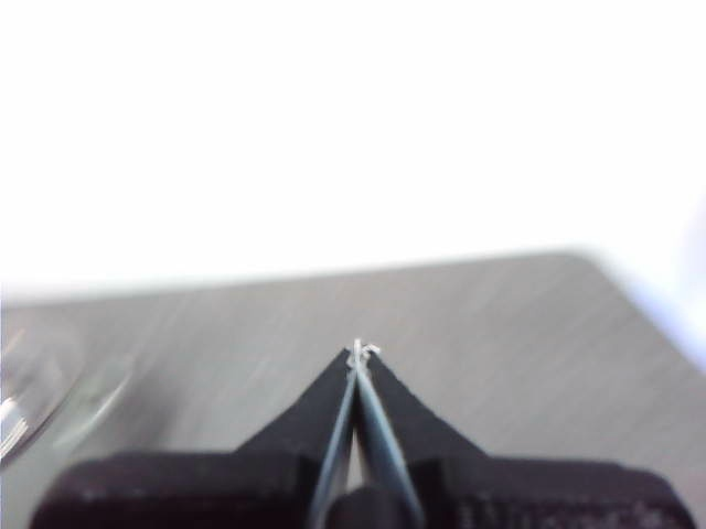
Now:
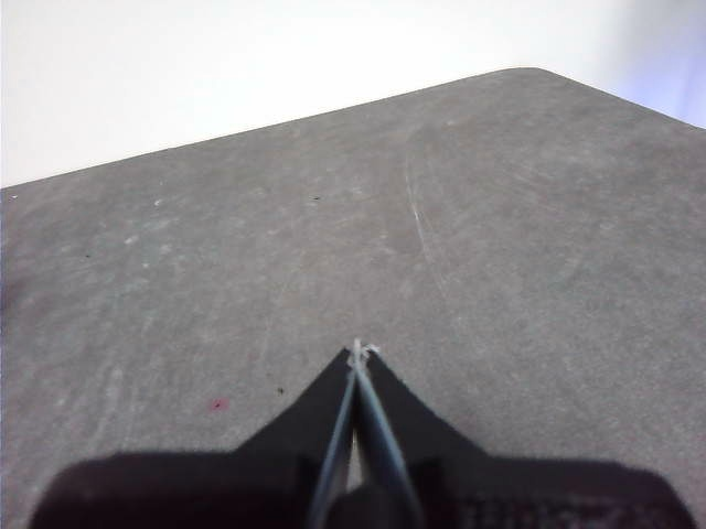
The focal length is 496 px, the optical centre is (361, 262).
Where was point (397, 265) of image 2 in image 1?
hidden
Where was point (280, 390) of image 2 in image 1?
out of view
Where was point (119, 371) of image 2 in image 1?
hidden
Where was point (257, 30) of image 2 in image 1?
[378, 193]
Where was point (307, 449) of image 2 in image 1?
on the gripper
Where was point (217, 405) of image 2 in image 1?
out of view
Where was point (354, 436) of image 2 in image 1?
on the gripper
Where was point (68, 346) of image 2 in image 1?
hidden
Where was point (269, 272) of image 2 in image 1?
hidden
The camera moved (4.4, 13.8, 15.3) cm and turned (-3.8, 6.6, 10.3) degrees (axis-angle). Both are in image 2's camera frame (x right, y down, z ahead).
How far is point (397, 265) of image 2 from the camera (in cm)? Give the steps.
Same point in image 1: hidden, so can't triangulate
Depth ≈ 37.6 cm
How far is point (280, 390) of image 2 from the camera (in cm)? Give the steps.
Same point in image 1: out of view, so can't triangulate
Depth ≈ 28.8 cm
